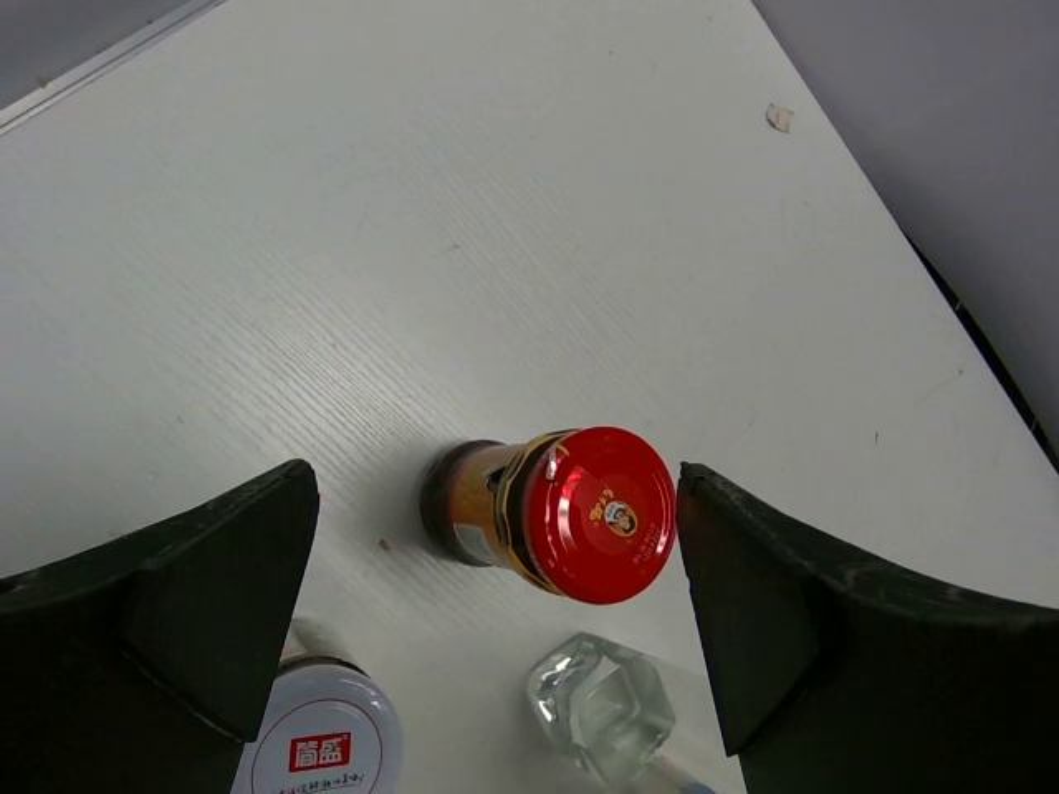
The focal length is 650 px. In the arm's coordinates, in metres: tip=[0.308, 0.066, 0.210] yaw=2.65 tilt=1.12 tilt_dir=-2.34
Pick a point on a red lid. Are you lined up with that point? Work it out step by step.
Red lid: at (601, 497)
Going straight down, the gripper lands at: (312, 491)
Gap right in the picture ≈ 0.075 m
Gap up in the picture ≈ -0.003 m
Picture right, in the arm's axes = (cos(yaw), sin(yaw)) = (cos(2.65), sin(2.65)) = (-0.882, 0.472)
Picture up, in the arm's axes = (-sin(yaw), cos(yaw)) = (-0.472, -0.882)
Move = gap right * picture right + gap up * picture up = 0.075 * (-0.882, 0.472) + (-0.003) * (-0.472, -0.882) = (-0.065, 0.038) m
New position = tip + move = (0.308, 0.066) + (-0.065, 0.038) = (0.243, 0.104) m
Distance to move = sqrt((-0.065)^2 + 0.038^2) = 0.075 m
Lined up (within 0.02 m)? 0.075 >= 0.02, so no
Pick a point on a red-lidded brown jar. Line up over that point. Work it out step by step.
Red-lidded brown jar: at (571, 508)
Going straight down, the gripper lands at: (312, 491)
Gap right in the picture ≈ 0.062 m
Gap up in the picture ≈ -0.008 m
Picture right, in the arm's axes = (cos(yaw), sin(yaw)) = (cos(2.65), sin(2.65)) = (-0.882, 0.472)
Picture up, in the arm's axes = (-sin(yaw), cos(yaw)) = (-0.472, -0.882)
Move = gap right * picture right + gap up * picture up = 0.062 * (-0.882, 0.472) + (-0.008) * (-0.472, -0.882) = (-0.051, 0.036) m
New position = tip + move = (0.308, 0.066) + (-0.051, 0.036) = (0.257, 0.102) m
Distance to move = sqrt((-0.051)^2 + 0.036^2) = 0.062 m
Lined up before moving (within 0.02 m)? 0.062 >= 0.02, so no
